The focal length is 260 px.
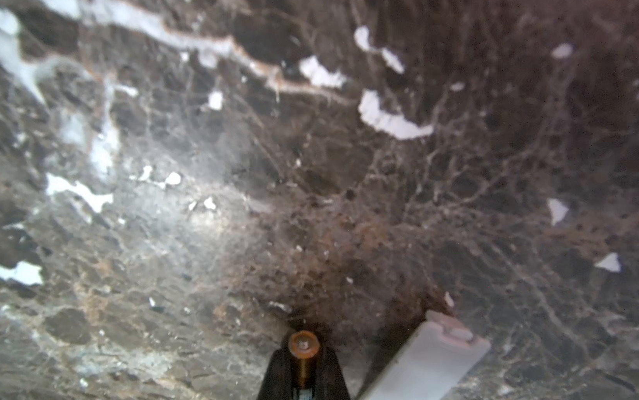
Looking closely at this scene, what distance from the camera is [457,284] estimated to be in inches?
3.55

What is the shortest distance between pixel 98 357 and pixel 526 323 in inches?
6.27

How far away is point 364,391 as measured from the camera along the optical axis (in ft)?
0.336

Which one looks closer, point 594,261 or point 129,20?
point 129,20

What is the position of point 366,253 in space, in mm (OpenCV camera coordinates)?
(15, 16, 85)

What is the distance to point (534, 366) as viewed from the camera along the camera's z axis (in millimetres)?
103

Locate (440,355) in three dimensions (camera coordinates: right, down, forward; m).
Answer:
(0.039, 0.047, 0.085)

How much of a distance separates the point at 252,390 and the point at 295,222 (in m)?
0.070

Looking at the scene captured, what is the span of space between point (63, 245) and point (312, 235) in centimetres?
8.1

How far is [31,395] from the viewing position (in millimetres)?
94

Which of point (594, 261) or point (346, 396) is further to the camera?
point (594, 261)

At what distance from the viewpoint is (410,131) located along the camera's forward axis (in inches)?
2.95

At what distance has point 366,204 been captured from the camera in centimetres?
8.0

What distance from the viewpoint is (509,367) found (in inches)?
4.02

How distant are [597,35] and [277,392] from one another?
4.57 inches

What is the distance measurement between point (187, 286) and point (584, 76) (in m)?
0.127

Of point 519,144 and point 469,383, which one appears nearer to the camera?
point 519,144

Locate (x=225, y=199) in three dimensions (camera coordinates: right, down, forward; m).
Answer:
(-0.029, 0.000, 0.077)

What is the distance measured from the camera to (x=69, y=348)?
89 mm

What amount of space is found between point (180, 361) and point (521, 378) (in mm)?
133

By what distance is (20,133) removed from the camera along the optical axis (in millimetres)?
68
